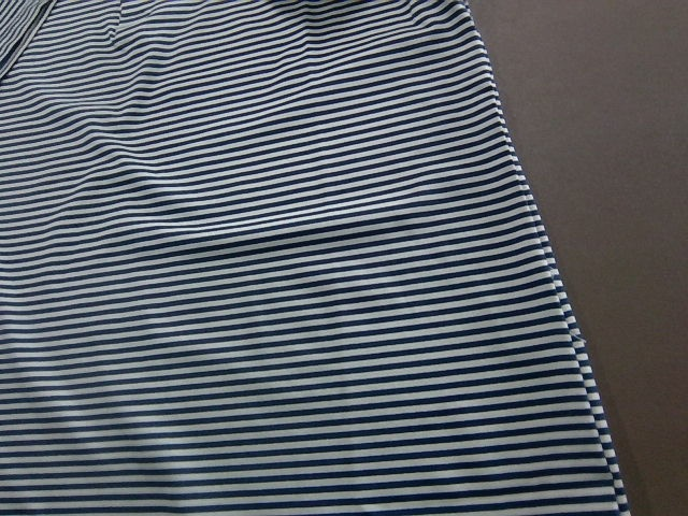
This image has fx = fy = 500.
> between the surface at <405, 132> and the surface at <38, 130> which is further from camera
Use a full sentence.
Of the surface at <405, 132> and the surface at <38, 130>, the one with the larger depth is the surface at <38, 130>.
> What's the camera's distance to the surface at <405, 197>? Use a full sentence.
In this image, the depth of the surface at <405, 197> is roughly 28.7 centimeters.
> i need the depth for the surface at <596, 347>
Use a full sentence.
Measured from the camera, the surface at <596, 347> is 24.7 centimeters away.
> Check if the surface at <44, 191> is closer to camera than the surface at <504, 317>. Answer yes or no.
No
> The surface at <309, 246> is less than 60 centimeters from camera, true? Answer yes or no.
Yes
